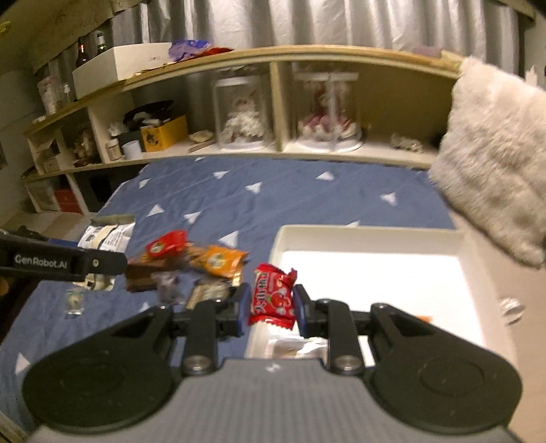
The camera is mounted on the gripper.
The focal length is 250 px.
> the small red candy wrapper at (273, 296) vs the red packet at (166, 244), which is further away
red packet
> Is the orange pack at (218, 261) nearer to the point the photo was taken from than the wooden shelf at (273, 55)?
yes
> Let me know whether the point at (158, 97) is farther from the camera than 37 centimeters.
yes
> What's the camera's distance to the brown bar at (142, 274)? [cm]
36.3
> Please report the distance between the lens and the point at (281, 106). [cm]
60.8
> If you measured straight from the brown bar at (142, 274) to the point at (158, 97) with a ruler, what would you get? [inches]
35.9
